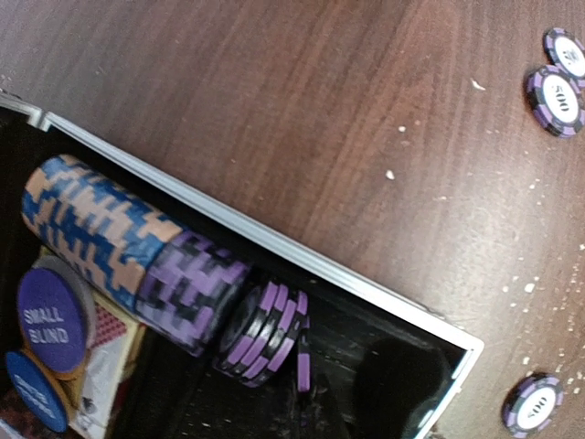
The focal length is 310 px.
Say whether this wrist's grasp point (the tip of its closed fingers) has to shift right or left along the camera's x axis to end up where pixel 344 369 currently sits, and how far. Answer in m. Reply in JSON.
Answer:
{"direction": "right", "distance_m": 0.018}

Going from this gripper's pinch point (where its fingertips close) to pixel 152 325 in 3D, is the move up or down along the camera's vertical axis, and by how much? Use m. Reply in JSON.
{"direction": "up", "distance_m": 0.021}

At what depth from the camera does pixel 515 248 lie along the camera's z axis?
0.122m

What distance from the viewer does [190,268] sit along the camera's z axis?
0.292 ft

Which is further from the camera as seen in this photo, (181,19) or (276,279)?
(181,19)

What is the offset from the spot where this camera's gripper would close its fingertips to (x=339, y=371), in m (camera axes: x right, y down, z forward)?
(0.016, 0.008, 0.028)

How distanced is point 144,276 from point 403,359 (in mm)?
98

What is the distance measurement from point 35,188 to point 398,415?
16.4cm

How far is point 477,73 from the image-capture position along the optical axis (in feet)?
0.397

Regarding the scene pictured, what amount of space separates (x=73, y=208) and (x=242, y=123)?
7.8cm

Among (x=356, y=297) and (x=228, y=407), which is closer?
(x=356, y=297)

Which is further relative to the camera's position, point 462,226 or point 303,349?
point 462,226

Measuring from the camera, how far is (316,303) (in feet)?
0.401

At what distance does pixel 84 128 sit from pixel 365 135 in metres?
0.147

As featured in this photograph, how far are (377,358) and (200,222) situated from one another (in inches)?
3.54

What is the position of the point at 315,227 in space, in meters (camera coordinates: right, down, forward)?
(0.007, -0.001, 0.127)

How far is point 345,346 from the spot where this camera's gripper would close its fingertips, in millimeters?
34

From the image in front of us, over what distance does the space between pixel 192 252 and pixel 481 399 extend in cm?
15.4

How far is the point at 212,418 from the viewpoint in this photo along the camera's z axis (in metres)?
0.126

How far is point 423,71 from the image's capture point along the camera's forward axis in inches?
4.84

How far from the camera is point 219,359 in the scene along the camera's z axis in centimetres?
8.7

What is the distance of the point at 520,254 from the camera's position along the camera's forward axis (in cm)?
12.1

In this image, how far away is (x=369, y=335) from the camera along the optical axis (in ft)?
0.390

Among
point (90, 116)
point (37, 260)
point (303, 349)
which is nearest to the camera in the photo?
point (303, 349)

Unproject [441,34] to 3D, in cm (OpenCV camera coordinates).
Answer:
(7.1, -9.7, 12.2)

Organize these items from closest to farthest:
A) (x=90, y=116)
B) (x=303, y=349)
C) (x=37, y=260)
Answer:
(x=303, y=349) → (x=37, y=260) → (x=90, y=116)

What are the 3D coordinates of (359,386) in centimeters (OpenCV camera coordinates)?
(2.5, 6.7, 11.8)
